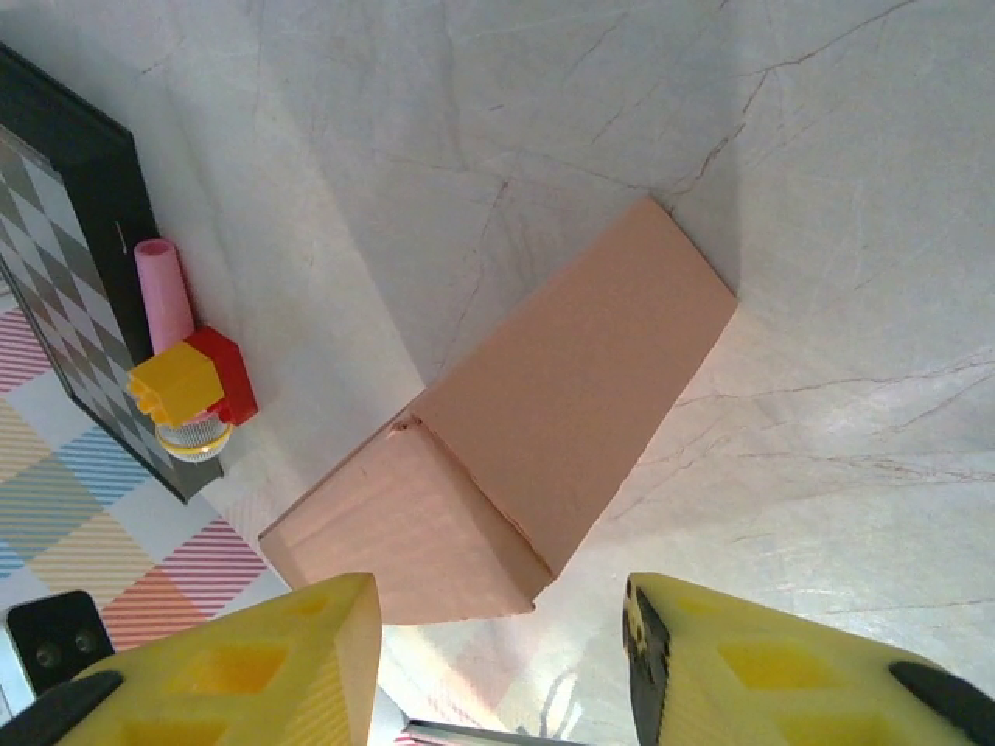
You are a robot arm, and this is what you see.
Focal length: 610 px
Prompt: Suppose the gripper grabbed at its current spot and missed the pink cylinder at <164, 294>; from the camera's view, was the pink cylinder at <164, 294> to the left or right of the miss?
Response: Left

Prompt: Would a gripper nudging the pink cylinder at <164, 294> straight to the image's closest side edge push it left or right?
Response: Left

